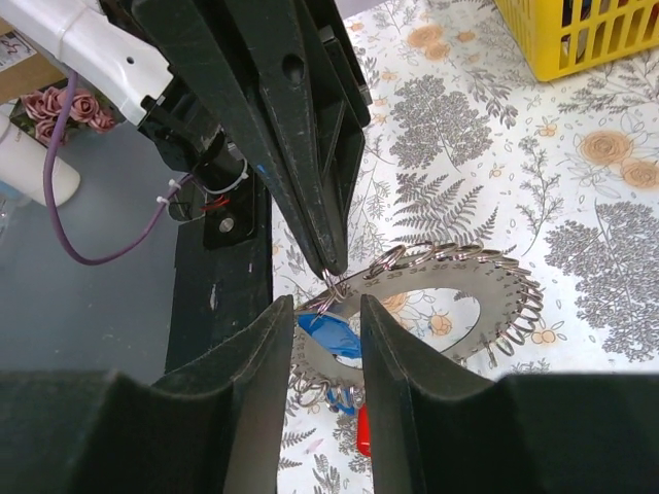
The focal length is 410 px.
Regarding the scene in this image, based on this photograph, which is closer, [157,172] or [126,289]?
[126,289]

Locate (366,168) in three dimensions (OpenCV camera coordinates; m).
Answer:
(0.040, -0.093, 0.452)

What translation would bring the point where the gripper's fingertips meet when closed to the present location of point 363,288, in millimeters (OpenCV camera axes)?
(16, -3, 30)

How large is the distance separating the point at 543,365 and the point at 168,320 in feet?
1.217

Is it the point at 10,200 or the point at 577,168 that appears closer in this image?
the point at 577,168

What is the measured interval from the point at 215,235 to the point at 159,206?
0.415 ft

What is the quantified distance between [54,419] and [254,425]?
4.6 cm

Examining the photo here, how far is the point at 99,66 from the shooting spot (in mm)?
362

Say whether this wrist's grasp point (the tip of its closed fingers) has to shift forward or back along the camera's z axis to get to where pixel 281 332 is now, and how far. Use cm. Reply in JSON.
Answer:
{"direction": "back", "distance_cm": 3.7}

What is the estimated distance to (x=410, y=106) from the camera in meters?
0.474

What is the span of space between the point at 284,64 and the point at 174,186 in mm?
458

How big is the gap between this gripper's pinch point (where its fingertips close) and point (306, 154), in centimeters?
5.6

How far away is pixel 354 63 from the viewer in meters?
0.186

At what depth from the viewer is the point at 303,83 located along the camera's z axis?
0.482 feet

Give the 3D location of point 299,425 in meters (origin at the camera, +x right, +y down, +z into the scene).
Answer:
(-0.026, 0.146, 0.339)

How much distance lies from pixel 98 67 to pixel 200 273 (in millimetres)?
226

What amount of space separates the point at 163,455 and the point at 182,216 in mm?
518

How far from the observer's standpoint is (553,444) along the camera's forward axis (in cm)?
3.0

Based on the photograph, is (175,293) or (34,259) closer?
(175,293)

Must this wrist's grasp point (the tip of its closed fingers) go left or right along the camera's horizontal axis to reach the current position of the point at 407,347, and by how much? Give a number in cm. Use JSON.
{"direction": "right", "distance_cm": 1.9}

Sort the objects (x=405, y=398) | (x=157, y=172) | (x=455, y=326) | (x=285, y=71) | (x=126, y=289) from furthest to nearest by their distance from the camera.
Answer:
(x=157, y=172)
(x=126, y=289)
(x=455, y=326)
(x=285, y=71)
(x=405, y=398)

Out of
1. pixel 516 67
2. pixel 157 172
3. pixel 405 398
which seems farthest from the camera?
pixel 157 172

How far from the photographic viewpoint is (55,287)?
1.828 feet

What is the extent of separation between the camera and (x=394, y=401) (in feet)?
0.226

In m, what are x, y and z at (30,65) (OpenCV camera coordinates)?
(-0.569, -0.354, 0.761)

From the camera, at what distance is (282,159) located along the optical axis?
0.159 meters

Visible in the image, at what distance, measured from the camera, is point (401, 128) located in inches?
18.19
